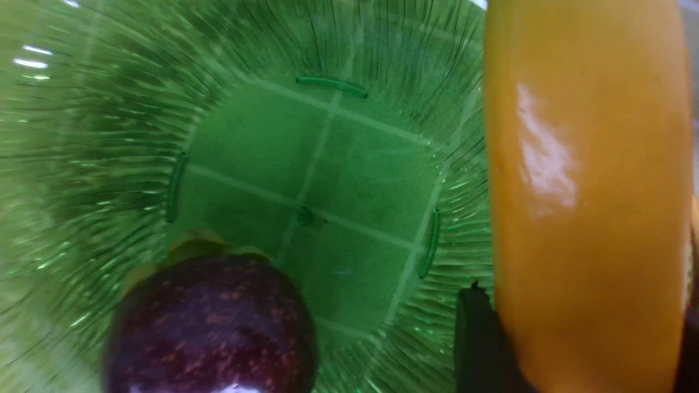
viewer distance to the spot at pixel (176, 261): 15.2cm
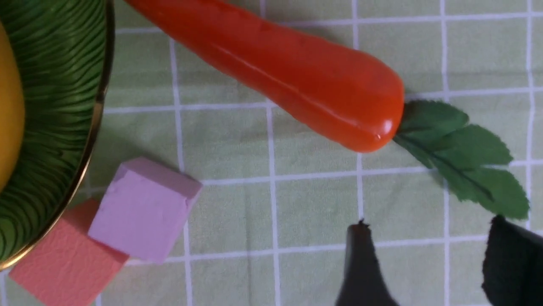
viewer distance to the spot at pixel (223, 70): 19.6cm
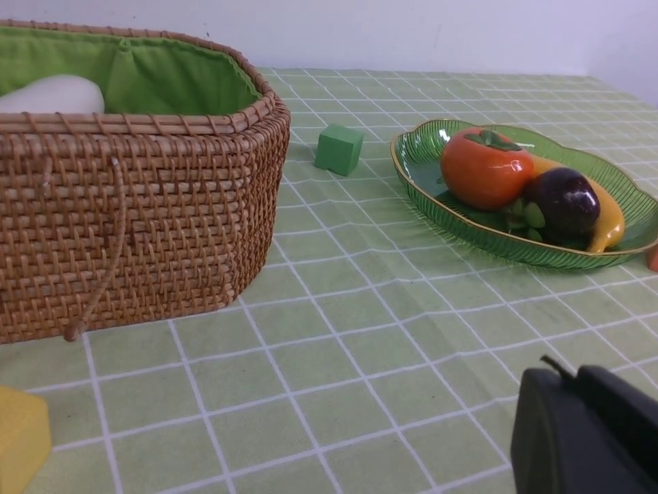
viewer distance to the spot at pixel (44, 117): 28.9cm
